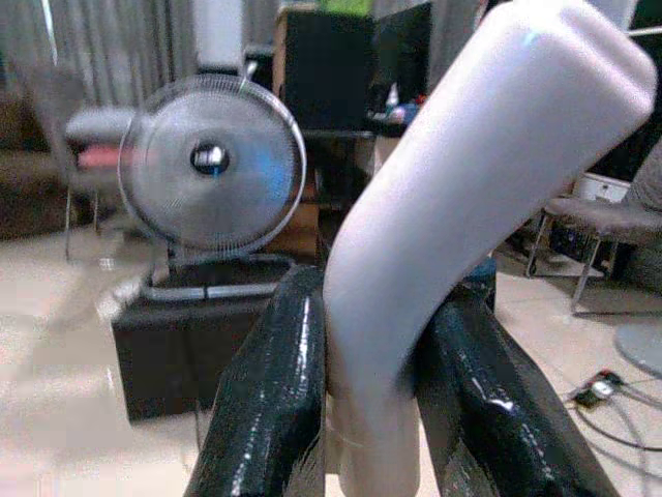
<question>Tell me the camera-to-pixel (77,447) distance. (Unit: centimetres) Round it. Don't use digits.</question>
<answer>ninety-two centimetres</answer>
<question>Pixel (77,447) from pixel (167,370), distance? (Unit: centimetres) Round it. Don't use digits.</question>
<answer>twenty-five centimetres</answer>
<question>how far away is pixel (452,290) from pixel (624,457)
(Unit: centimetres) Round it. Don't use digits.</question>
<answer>one hundred twenty-four centimetres</answer>
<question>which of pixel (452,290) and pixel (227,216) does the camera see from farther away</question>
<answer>pixel (227,216)</answer>
